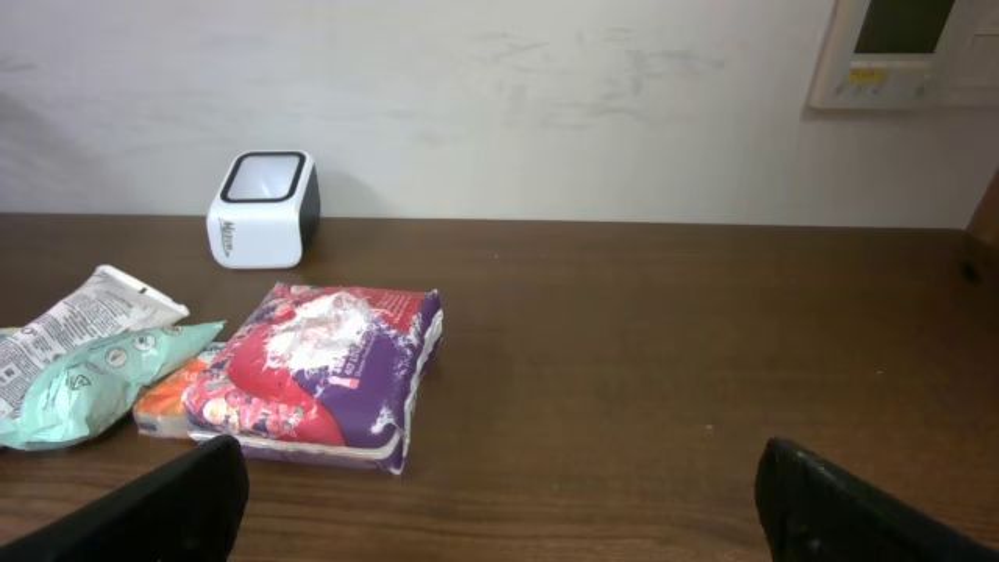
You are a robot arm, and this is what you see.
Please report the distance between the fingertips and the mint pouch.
approx. 30.5cm

